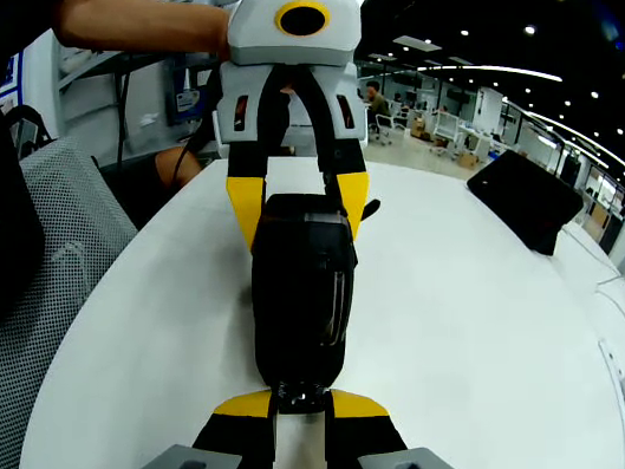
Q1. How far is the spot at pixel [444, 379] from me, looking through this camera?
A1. 13 cm

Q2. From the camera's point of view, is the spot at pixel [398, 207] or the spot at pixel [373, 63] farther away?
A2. The spot at pixel [373, 63]

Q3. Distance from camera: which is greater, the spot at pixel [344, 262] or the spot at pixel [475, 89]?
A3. The spot at pixel [475, 89]

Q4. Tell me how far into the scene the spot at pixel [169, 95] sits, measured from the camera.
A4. 202 cm

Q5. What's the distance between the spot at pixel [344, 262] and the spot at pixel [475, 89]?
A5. 595 cm

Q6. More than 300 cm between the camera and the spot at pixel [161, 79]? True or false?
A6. False

